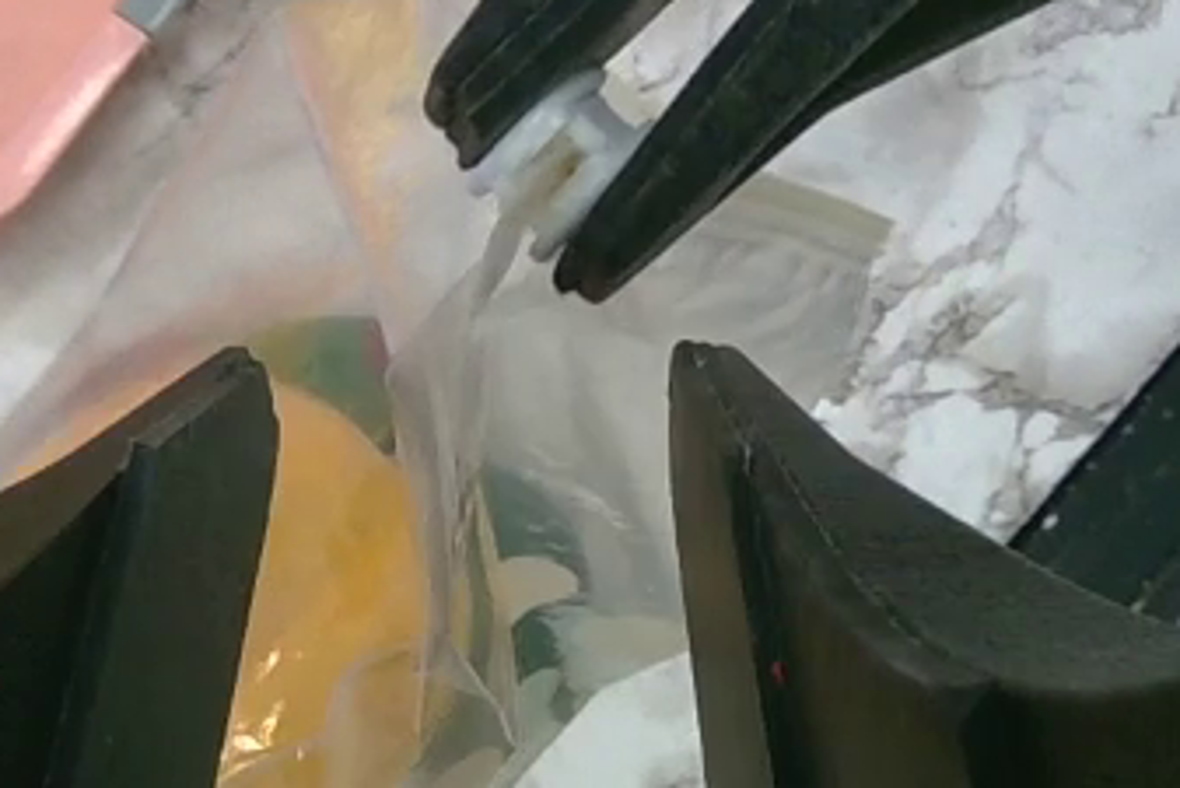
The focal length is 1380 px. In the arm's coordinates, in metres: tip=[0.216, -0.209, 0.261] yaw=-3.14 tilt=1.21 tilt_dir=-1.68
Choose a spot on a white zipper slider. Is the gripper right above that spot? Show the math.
White zipper slider: pixel (540, 159)
Where the gripper would land: (468, 374)
Gap right in the image ~ -0.006 m (measured in the arm's xy plane; from this camera angle, the point appears right of the landing spot)
Gap up in the image ~ 0.009 m
Image right, in the arm's axes = (cos(yaw), sin(yaw)) = (cos(-3.14), sin(-3.14)) = (-1.000, -0.002)
Image up, in the arm's axes = (-sin(yaw), cos(yaw)) = (0.002, -1.000)
Move = gap right * image right + gap up * image up = -0.006 * (-1.000, -0.002) + 0.009 * (0.002, -1.000) = (0.006, -0.009) m
New position = tip + move = (0.216, -0.209) + (0.006, -0.009) = (0.222, -0.218) m
Distance to move = sqrt(0.006**2 + (-0.009)**2) = 0.011 m
Lined up (within 0.02 m)? 0.011 < 0.02, so yes
